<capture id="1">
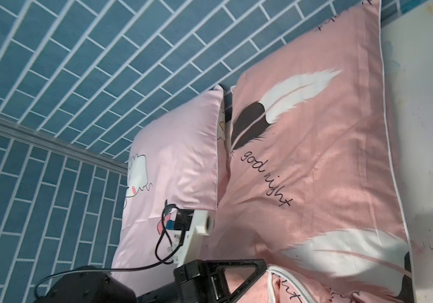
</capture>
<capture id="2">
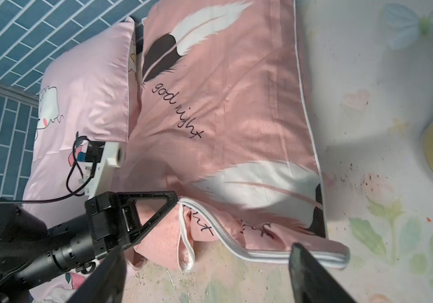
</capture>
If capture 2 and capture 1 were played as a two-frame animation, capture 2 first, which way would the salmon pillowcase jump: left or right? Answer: right
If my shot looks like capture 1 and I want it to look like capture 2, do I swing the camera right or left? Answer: right
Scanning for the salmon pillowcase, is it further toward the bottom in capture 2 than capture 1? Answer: no
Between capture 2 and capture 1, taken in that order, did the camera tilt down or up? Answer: up
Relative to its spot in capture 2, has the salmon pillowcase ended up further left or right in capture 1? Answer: right
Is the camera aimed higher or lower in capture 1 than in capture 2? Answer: higher
